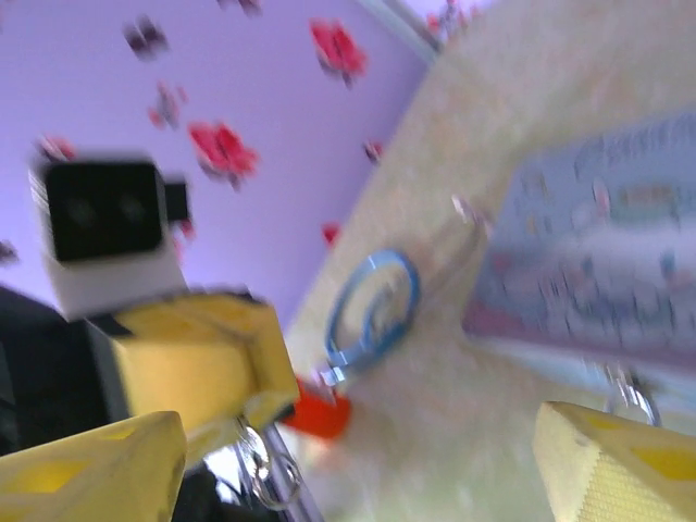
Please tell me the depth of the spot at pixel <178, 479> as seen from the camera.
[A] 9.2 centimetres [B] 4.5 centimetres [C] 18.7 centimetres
[A] 9.2 centimetres
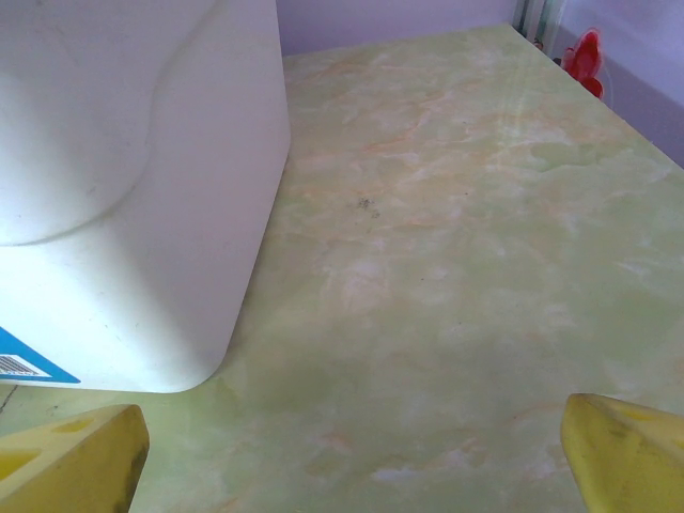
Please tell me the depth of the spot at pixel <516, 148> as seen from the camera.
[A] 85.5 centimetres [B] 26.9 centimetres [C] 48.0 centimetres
[B] 26.9 centimetres
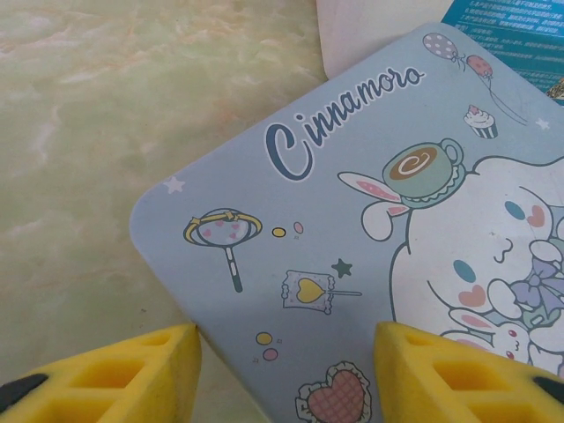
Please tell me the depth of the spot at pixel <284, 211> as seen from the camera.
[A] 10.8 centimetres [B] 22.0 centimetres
[A] 10.8 centimetres
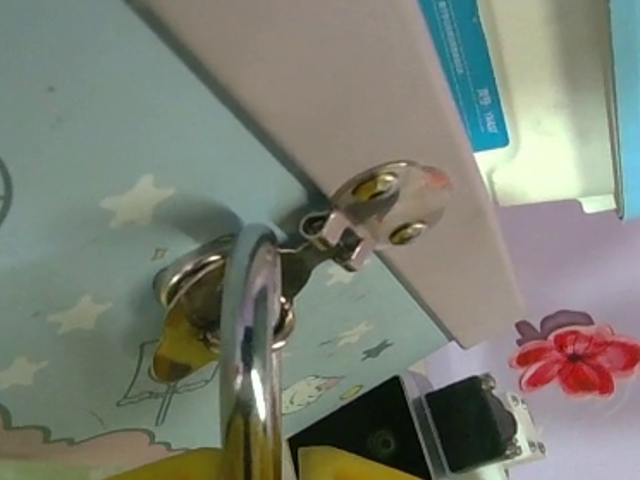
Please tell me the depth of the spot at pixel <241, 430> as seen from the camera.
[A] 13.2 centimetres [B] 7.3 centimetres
[B] 7.3 centimetres
